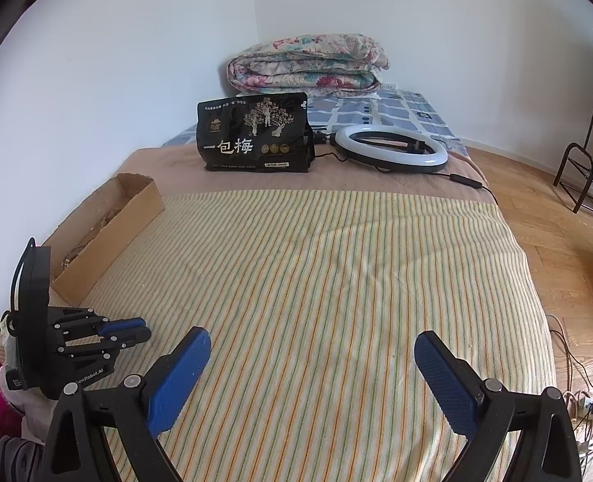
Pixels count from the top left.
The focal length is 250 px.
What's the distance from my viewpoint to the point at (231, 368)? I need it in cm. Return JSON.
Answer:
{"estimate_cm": 20.8}
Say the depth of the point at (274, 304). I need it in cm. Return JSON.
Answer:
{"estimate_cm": 25.8}
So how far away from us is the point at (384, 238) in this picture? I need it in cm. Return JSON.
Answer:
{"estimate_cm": 30.9}
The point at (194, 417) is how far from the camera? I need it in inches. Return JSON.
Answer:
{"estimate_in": 6.8}
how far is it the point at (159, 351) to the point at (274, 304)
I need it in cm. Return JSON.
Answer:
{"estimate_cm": 13.9}
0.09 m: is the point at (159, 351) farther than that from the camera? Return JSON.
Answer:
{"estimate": true}
